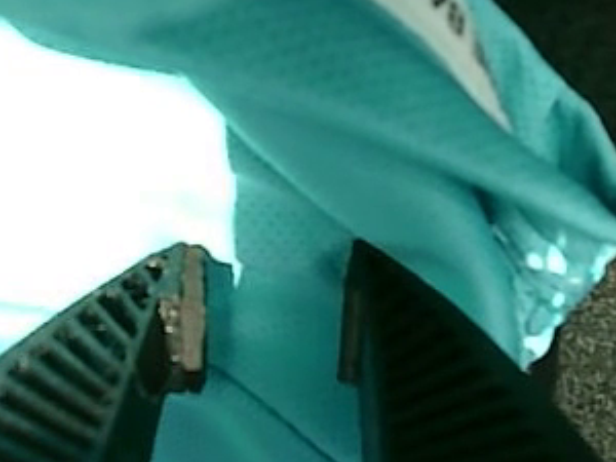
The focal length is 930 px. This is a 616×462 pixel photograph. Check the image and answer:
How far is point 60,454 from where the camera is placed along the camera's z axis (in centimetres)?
9.4

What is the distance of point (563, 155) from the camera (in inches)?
4.97

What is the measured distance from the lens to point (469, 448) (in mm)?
95

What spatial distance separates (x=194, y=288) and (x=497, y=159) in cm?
4.3

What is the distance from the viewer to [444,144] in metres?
0.117

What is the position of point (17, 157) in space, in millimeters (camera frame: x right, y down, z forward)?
(-43, -11, 134)

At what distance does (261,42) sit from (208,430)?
66 millimetres

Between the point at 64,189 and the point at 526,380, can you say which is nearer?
the point at 526,380

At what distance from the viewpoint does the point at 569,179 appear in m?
0.127

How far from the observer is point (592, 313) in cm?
14.6

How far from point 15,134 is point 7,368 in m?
0.042

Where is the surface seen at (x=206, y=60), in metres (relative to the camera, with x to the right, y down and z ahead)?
(-0.013, -0.021, 0.114)

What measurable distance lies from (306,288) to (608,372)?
0.171 ft

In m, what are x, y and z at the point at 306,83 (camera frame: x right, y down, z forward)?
(0.000, -0.018, 0.114)

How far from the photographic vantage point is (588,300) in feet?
0.473

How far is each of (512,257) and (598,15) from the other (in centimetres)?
3.5

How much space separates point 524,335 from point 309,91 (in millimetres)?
55

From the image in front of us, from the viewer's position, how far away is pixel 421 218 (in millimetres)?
123

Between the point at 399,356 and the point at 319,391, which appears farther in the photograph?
the point at 319,391

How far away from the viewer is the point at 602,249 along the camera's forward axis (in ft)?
0.436
